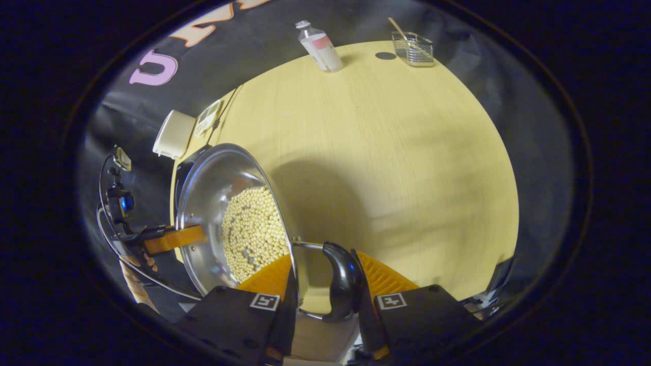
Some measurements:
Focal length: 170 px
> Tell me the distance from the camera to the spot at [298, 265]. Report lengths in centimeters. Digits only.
10.0
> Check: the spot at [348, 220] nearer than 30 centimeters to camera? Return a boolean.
True
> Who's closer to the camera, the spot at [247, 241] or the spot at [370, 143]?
spot at [247, 241]
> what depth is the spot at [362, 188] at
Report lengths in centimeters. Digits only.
24.8
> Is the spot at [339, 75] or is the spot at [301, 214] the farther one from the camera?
spot at [339, 75]
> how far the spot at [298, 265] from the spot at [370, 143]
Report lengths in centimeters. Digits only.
23.2
